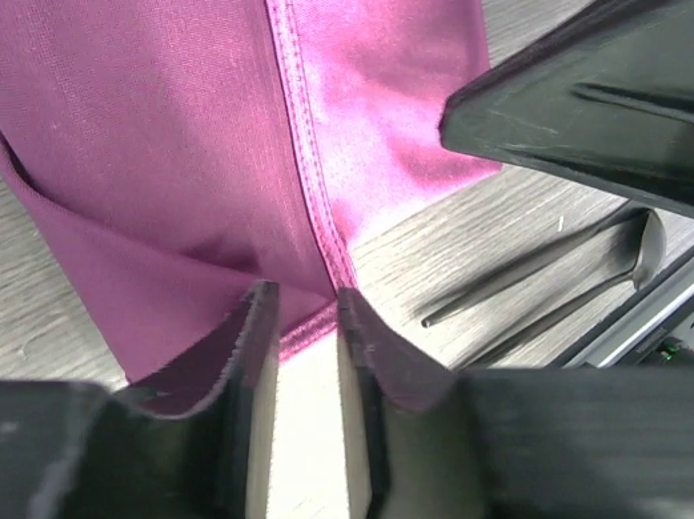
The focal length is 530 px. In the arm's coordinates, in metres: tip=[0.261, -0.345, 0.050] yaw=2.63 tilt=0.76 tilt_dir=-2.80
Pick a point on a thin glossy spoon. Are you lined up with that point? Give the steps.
Thin glossy spoon: pixel (644, 270)
Spot straight below the gripper: (260, 264)
Gap right in the image: about 0.256 m
Gap up in the image: about -0.058 m
Image right, in the arm's axes = (cos(yaw), sin(yaw)) = (cos(2.63), sin(2.63)) = (-0.872, 0.490)
Image up, in the arm's axes = (-sin(yaw), cos(yaw)) = (-0.490, -0.872)
Move = gap right * image right + gap up * image up = 0.256 * (-0.872, 0.490) + (-0.058) * (-0.490, -0.872) = (-0.195, 0.176) m
Goal = tip + move = (0.261, -0.345) + (-0.195, 0.176) = (0.066, -0.169) m
Distance to move = sqrt((-0.195)^2 + 0.176^2) = 0.263 m
Lined up (within 0.02 m)? 0.263 >= 0.02, so no
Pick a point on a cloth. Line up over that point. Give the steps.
Cloth: pixel (215, 87)
Spot straight below the gripper: (260, 264)
Gap right in the image: about -0.011 m
Gap up in the image: about 0.057 m
Image right, in the arm's axes = (cos(yaw), sin(yaw)) = (cos(2.63), sin(2.63)) = (-0.872, 0.490)
Image up, in the arm's axes = (-sin(yaw), cos(yaw)) = (-0.490, -0.872)
Move = gap right * image right + gap up * image up = -0.011 * (-0.872, 0.490) + 0.057 * (-0.490, -0.872) = (-0.018, -0.055) m
Goal = tip + move = (0.261, -0.345) + (-0.018, -0.055) = (0.243, -0.400) m
Distance to move = sqrt((-0.018)^2 + (-0.055)^2) = 0.058 m
Lined up before moving (within 0.02 m)? 0.058 >= 0.02, so no
